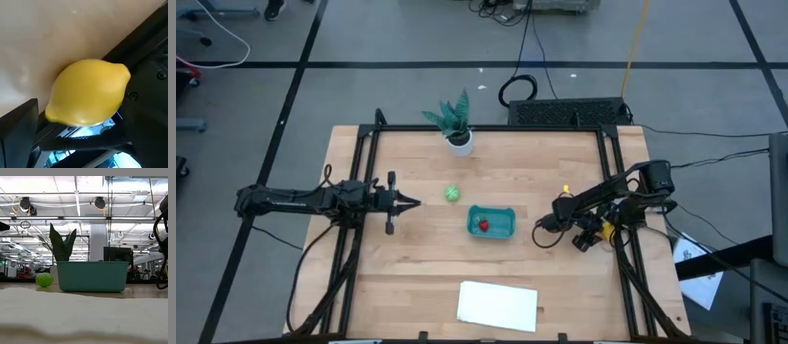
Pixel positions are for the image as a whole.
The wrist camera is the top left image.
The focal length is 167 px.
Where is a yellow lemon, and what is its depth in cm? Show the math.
Position in the image: (88, 92)
Edge pixels: (80, 126), (95, 59)
Span in pixels = sqrt((95 - 80)**2 + (126 - 59)**2) = 69 px
True span ~ 4.6 cm
Depth = focal length * true span / span in pixels = 167 * 4.6 / 69 = 11.1 cm
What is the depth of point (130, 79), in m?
0.118
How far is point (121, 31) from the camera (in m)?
0.140
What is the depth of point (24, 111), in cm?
8.3
